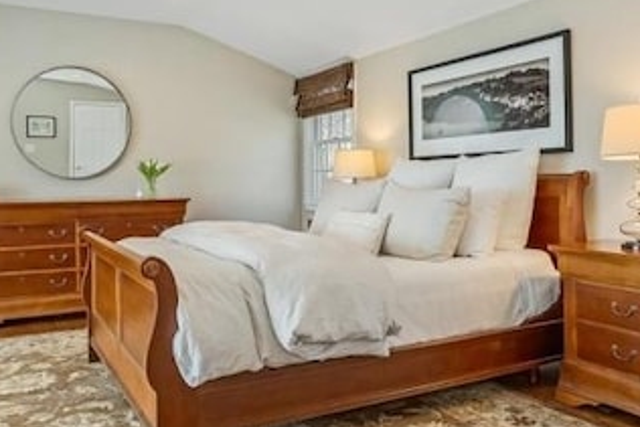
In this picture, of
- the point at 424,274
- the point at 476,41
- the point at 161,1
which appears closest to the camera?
the point at 424,274

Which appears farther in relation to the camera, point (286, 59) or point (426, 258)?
point (286, 59)

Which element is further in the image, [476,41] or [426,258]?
[476,41]

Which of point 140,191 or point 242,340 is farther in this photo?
point 140,191

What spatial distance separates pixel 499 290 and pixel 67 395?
2180 millimetres

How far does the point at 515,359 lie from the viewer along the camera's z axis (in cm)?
309

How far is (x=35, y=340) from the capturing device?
4.08 metres

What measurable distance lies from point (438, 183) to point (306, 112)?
7.86ft

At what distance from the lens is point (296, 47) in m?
5.37

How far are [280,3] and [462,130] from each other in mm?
1699

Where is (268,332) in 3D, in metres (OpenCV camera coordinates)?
(-0.20, 0.45, 2.35)

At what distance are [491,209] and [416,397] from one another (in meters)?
1.06

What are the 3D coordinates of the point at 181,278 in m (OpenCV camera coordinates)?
(-0.51, 0.24, 2.28)

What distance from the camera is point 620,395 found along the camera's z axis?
104 inches

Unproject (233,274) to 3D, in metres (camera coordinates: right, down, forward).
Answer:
(-0.34, 0.23, 2.40)

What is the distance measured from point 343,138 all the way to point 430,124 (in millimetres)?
1304

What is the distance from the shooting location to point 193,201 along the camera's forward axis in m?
5.65

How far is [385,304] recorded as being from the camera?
2.56m

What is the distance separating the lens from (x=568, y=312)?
2915 mm

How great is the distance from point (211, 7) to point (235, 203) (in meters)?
1.83

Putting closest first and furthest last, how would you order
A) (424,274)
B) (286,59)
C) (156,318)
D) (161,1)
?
(156,318) < (424,274) < (161,1) < (286,59)

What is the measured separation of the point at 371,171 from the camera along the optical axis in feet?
15.9

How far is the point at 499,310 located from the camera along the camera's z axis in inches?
117
